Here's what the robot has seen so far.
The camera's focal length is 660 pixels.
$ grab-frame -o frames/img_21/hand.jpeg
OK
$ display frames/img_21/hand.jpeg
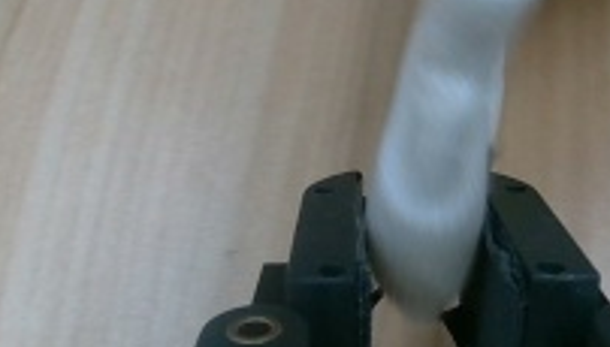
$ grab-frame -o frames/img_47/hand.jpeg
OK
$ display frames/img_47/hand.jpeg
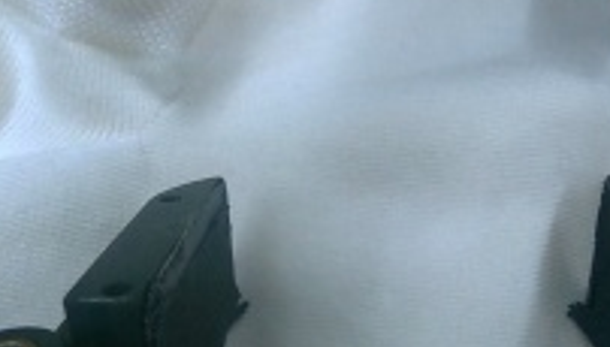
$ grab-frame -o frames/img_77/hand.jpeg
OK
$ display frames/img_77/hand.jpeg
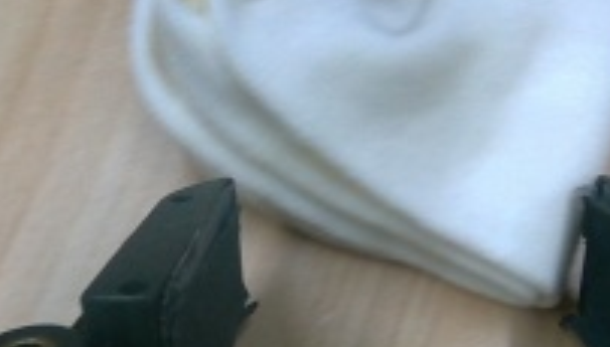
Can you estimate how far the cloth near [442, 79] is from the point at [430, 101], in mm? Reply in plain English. From the point at [430, 101] to the cloth near [442, 79] it is 3 mm.
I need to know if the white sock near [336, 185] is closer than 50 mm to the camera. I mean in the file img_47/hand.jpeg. no
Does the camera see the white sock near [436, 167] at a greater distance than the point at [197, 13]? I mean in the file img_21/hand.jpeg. no
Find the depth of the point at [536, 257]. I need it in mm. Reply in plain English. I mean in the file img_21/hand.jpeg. Judging by eye, the point at [536, 257] is 77 mm from the camera.
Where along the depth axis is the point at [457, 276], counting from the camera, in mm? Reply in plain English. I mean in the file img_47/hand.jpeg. The distance between the lens and the point at [457, 276] is 94 mm.
